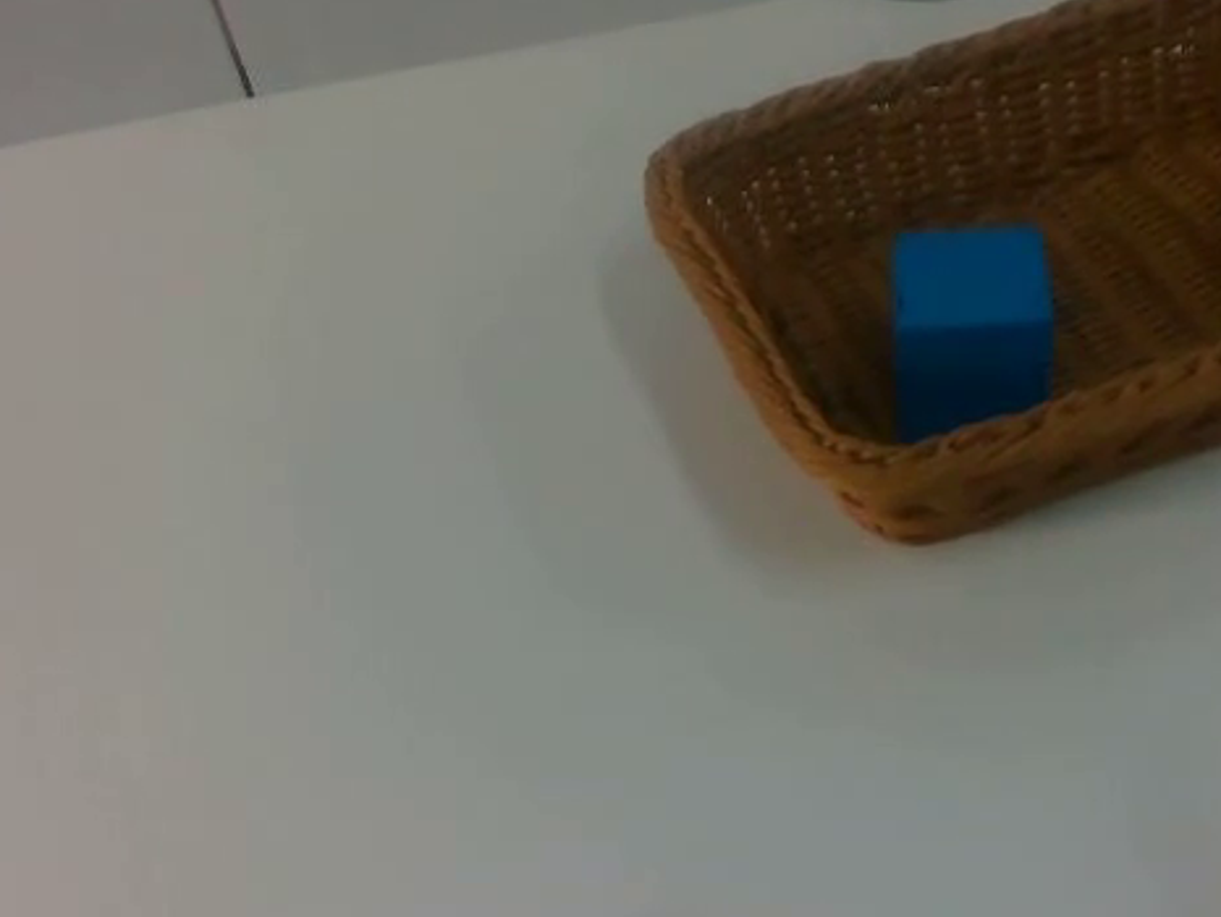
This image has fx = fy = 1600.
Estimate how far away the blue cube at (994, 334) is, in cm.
49.9
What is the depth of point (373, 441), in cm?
57.6
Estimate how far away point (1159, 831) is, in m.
0.450
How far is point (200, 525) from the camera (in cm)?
55.5
